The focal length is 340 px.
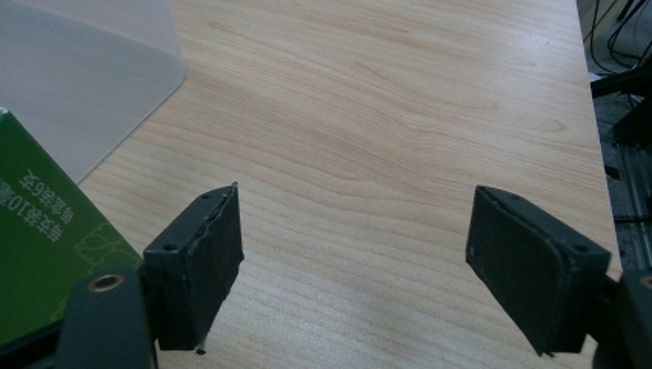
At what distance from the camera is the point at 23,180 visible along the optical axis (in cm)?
7.1

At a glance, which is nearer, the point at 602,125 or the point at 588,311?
the point at 588,311

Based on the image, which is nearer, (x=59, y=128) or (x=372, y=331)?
(x=372, y=331)

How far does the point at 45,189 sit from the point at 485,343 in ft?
0.504

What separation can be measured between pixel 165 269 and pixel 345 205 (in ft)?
0.360

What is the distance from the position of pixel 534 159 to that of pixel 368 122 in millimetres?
98

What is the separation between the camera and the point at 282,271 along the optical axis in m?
0.144

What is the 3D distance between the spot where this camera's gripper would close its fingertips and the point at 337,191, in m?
0.058

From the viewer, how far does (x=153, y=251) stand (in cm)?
6.4

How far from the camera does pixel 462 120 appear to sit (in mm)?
207

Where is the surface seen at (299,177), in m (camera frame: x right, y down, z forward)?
(-0.014, -0.003, 0.173)

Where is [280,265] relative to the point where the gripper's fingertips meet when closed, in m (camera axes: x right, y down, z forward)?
(-0.028, 0.029, 0.033)

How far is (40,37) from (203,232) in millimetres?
251

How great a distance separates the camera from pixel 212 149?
0.591ft

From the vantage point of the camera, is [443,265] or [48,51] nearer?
[443,265]

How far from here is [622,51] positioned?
134.7cm

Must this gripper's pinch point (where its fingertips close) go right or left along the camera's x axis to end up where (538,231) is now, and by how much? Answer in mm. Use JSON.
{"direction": "right", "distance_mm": 38}

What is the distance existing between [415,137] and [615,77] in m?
1.152

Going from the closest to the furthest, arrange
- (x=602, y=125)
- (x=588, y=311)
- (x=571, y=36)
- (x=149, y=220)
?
1. (x=588, y=311)
2. (x=149, y=220)
3. (x=571, y=36)
4. (x=602, y=125)

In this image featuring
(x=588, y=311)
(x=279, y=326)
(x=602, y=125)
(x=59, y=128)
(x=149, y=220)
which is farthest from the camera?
(x=602, y=125)

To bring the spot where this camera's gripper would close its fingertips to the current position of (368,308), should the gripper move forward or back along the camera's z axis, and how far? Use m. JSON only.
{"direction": "forward", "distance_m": 0.025}

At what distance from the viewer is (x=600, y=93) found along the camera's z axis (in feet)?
3.313

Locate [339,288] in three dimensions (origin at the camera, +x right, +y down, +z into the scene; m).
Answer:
(0.006, 0.044, 0.142)

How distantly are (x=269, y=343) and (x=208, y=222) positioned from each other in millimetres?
72

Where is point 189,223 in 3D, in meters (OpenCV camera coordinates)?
(-0.031, 0.009, 0.075)

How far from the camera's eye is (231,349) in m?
0.125

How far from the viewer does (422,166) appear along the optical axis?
18.3cm
